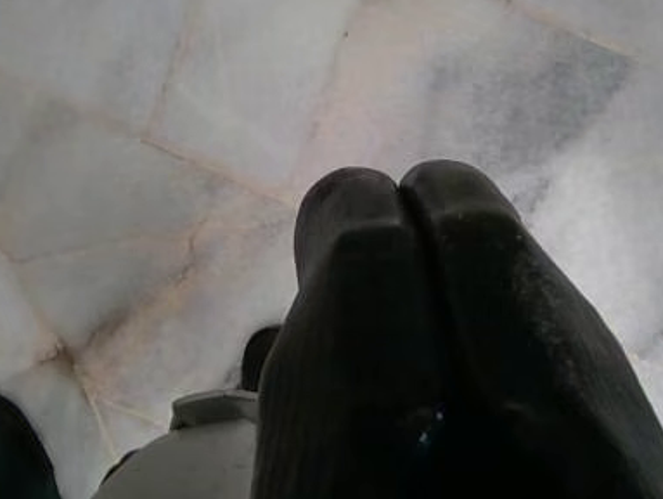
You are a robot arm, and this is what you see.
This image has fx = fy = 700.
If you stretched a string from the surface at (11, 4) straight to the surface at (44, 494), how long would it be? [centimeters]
45.0

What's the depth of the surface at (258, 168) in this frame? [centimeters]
64.1

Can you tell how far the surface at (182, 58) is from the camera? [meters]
0.641

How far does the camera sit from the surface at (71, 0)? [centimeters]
64.4

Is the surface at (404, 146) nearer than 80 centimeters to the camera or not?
yes

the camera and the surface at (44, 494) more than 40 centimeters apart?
yes

